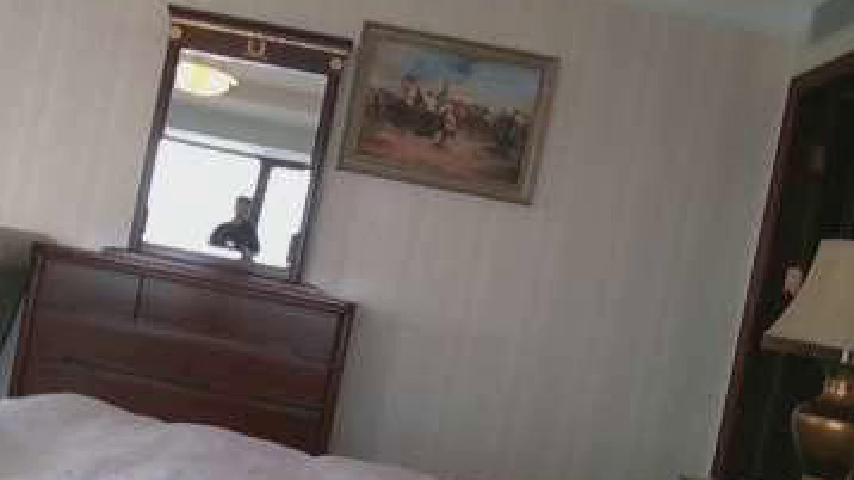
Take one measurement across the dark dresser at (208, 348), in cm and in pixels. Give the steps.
Real span ≈ 111.9 cm
Edge pixels: (24, 313), (340, 374)
Span in pixels = √((340 - 24)² + (374 - 313)²) = 322 px
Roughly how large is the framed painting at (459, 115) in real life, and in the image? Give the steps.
Real span ≈ 76.7 cm
Edge pixels: (352, 95), (541, 131)
Span in pixels = √((541 - 352)² + (131 - 95)²) = 192 px
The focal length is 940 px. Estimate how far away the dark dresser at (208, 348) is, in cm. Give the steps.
Depth = focal length × real span / span in pixels = 940 × 111.9 / 322 = 326.7 cm
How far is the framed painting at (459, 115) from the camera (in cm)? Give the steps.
Depth = focal length × real span / span in pixels = 940 × 76.7 / 192 = 375.5 cm
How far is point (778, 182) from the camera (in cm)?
360.9
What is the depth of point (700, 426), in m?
3.771
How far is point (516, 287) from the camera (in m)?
3.756
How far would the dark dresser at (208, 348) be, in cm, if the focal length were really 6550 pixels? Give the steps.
Depth = focal length × real span / span in pixels = 6550 × 111.9 / 322 = 2276.2 cm
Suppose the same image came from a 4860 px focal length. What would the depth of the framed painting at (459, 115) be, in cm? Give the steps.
Depth = focal length × real span / span in pixels = 4860 × 76.7 / 192 = 1941.5 cm
